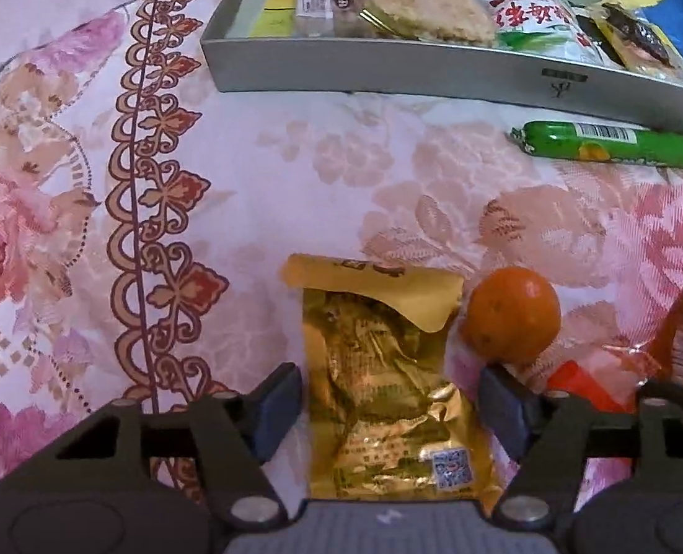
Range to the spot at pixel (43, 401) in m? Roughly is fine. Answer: About 0.15 m.
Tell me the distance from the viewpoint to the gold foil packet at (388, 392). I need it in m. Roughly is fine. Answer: 0.14 m, roughly.
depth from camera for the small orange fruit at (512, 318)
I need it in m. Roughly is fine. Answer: 0.14 m, roughly.
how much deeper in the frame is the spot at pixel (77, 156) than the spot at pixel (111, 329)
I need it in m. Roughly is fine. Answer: Looks like 0.04 m.
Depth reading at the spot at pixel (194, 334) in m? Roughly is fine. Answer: Around 0.16 m.
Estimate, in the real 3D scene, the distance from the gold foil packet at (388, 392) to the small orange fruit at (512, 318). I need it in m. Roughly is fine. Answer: Around 0.05 m.
